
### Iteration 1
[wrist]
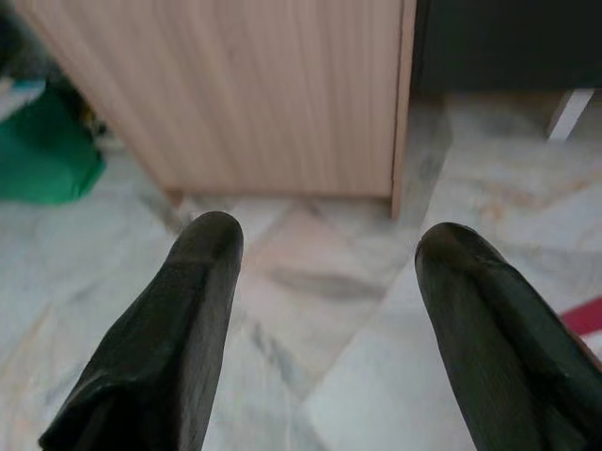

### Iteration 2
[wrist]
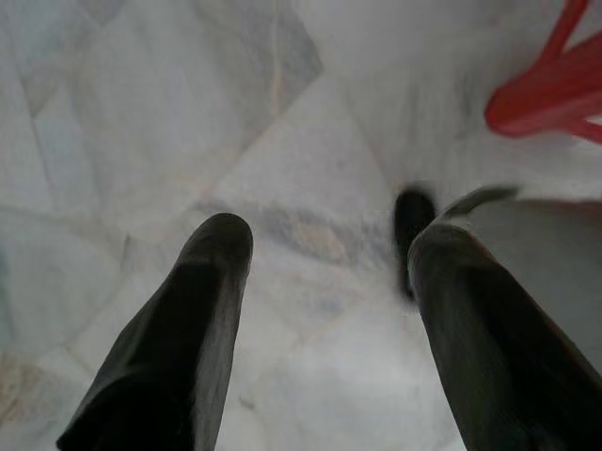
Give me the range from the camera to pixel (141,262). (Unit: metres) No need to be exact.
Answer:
Approximately 0.74 m.
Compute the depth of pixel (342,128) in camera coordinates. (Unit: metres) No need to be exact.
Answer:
Looks like 0.63 m.
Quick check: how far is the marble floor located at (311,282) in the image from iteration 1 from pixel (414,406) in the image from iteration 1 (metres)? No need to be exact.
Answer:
~0.31 m
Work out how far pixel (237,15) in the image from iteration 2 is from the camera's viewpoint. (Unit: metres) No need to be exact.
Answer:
Depth: 0.63 m.
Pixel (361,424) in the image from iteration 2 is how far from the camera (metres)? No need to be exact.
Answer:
Looks like 0.71 m.
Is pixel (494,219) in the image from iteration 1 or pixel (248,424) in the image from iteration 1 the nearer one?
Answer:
Pixel (248,424) in the image from iteration 1 is the nearer one.
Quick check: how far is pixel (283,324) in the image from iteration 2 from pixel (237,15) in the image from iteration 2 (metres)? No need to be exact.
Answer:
Around 0.54 m.
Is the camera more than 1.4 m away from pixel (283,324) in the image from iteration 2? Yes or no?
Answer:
No
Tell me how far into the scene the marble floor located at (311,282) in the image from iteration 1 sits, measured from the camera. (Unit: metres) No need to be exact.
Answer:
It's 0.84 m away.
